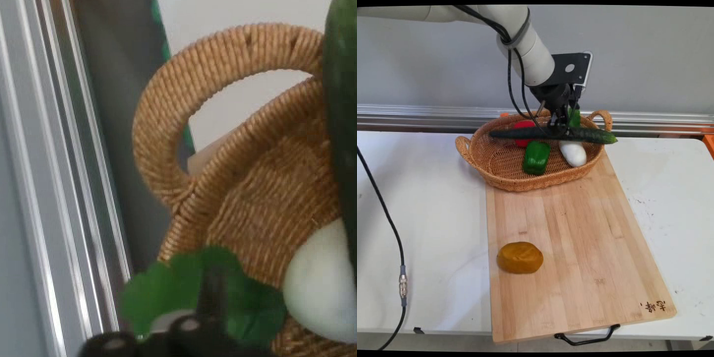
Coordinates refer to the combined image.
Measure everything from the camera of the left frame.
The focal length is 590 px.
Tell which is farther away: point <194, 21> or point <32, 119>.
Point <32, 119>
Tell which is farther away: point <23, 350> or point <214, 238>.
Point <23, 350>
Tell which is farther away: point <294, 342> or point <316, 58>.
Point <294, 342>
How far does the camera sit from point <188, 202>?
10.3 inches
Estimate the true distance between point <214, 238> and point <294, 342>.
2.5 inches
